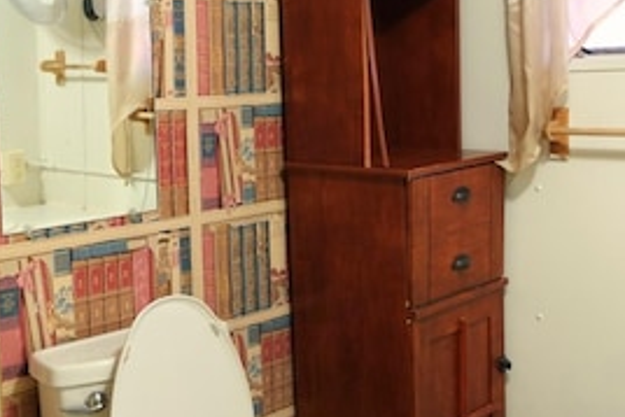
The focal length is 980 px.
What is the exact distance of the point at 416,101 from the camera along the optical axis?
9.59 ft

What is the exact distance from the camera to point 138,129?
233cm

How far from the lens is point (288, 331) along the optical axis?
2.77m

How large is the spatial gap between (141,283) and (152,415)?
0.36 m

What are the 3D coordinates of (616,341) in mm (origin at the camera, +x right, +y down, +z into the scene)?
(816, 354, 2651)

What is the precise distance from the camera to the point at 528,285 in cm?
280

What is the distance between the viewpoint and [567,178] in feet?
8.81

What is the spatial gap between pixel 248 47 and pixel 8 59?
72cm

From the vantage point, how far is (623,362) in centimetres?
265

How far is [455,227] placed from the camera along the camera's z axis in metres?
2.59

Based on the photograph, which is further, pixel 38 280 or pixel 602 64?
pixel 602 64

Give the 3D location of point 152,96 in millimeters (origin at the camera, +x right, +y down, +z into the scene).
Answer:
(-386, -271, 2353)

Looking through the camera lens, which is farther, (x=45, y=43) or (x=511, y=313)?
(x=511, y=313)

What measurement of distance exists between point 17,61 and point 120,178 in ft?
1.25

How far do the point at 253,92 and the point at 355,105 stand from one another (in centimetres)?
30

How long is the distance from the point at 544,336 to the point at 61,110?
148 cm

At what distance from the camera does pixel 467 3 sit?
2826 mm

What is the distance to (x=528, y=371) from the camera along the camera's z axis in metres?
2.84

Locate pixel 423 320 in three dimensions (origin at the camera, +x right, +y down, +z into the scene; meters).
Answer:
(0.28, 0.28, 2.52)

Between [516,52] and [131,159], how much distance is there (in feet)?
3.63
